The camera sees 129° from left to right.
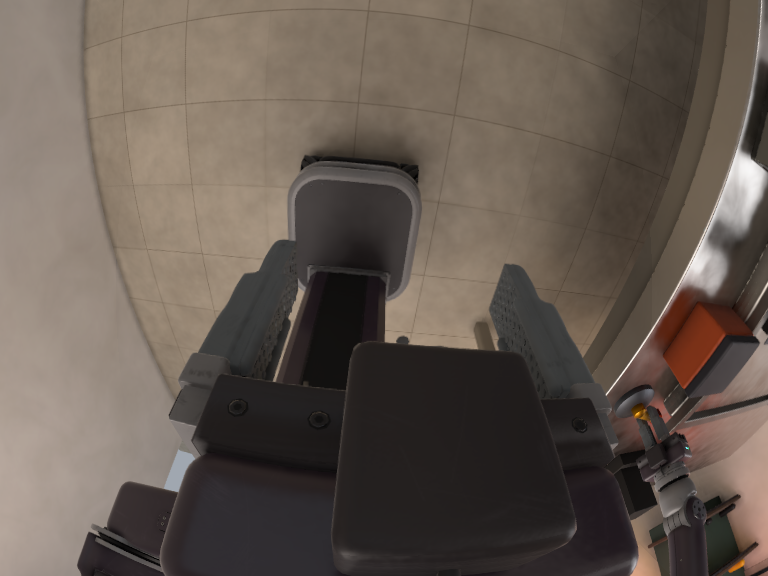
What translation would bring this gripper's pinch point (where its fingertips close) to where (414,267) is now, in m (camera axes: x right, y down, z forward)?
(0.115, -0.077, 1.205)

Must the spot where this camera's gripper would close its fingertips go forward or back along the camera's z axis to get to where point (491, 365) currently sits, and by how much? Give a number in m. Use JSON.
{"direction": "back", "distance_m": 0.104}

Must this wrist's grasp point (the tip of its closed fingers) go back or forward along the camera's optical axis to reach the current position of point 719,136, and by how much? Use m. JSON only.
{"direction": "forward", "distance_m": 0.103}

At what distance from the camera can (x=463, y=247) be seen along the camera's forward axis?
1.305 m

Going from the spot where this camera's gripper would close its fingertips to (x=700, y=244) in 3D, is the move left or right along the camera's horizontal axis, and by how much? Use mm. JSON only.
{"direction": "right", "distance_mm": 423}

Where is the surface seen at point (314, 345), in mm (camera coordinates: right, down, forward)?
(-167, 138, 801)

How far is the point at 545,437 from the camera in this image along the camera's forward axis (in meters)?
0.043

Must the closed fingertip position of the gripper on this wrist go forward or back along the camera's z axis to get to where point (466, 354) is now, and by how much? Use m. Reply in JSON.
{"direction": "back", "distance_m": 0.102}

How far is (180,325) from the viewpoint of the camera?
62.68 inches

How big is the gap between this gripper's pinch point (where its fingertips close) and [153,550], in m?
0.357

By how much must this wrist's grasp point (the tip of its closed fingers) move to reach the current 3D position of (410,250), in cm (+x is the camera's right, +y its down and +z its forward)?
(7.4, -11.0, 88.5)

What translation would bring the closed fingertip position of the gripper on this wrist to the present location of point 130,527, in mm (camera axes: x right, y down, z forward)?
(-272, 256, 66)

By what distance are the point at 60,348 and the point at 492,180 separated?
1.888 meters

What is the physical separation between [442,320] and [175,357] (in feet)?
5.074

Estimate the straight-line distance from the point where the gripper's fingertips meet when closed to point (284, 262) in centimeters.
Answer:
5.4

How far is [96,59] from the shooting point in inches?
31.60

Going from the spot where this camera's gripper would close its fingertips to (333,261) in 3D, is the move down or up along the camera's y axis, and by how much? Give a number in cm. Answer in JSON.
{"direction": "up", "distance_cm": 7.8}

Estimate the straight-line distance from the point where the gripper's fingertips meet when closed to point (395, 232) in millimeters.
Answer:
864

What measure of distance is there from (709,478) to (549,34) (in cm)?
290.1

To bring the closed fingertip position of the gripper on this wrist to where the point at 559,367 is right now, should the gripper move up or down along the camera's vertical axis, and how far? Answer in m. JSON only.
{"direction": "down", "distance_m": 0.031}
